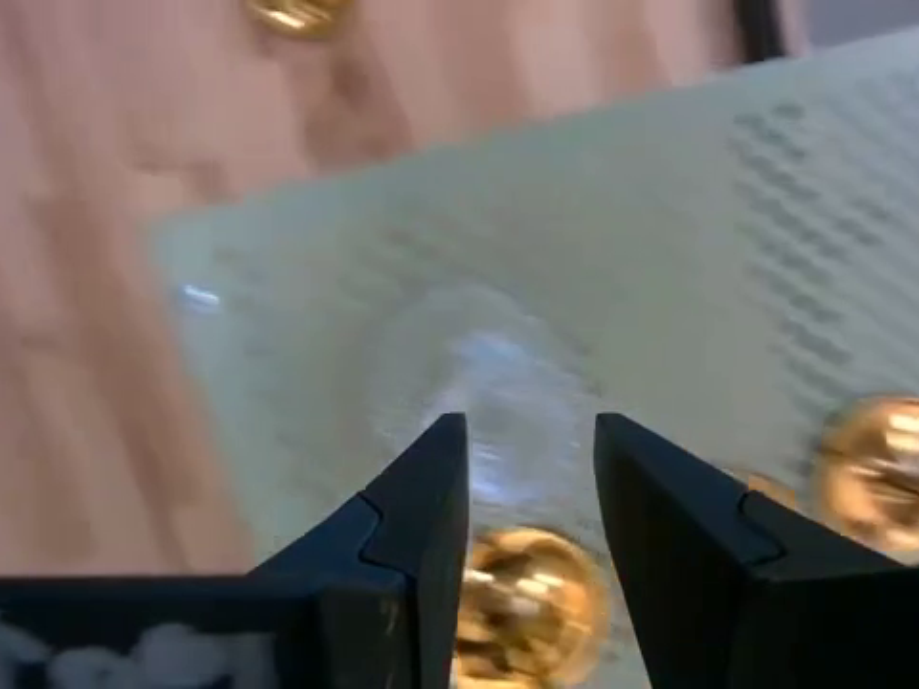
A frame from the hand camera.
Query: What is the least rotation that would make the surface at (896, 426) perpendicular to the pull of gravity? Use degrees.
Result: 20°
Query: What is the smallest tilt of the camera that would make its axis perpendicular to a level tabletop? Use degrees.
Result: 9°
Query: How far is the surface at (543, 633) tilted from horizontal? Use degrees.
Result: 1°
